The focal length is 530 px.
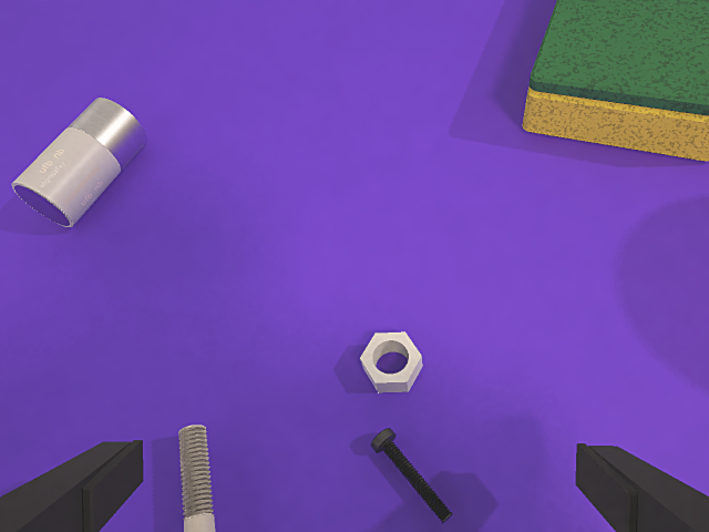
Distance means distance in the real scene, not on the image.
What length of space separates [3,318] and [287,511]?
13.2cm

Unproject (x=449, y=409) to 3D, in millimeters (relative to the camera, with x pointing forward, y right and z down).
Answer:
(157, 28, 42)

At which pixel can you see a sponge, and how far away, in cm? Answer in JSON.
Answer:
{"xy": [625, 75], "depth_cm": 18.5}

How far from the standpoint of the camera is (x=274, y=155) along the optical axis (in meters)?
0.23

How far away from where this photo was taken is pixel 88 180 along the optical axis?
0.21m

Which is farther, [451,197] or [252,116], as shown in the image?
[252,116]

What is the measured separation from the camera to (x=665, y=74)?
0.18 m

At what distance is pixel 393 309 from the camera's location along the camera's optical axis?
0.18m

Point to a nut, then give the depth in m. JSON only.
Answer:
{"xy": [389, 346], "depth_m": 0.166}

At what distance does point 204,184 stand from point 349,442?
125mm

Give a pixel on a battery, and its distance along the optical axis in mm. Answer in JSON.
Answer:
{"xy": [81, 162], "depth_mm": 208}

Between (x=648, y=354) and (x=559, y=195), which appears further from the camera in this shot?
(x=559, y=195)

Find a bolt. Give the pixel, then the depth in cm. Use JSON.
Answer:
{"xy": [410, 472], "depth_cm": 14.4}

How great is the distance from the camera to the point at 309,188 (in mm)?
213

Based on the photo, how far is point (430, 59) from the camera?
0.25 meters

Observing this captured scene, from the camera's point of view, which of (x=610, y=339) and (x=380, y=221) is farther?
(x=380, y=221)

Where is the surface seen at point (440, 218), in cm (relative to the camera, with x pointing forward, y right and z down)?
(19.6, 3.2, -1.7)

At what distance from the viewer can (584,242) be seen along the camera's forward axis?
0.18 m

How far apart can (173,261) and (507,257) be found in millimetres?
123

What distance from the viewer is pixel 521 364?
0.16 m

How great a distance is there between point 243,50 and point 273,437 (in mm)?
198
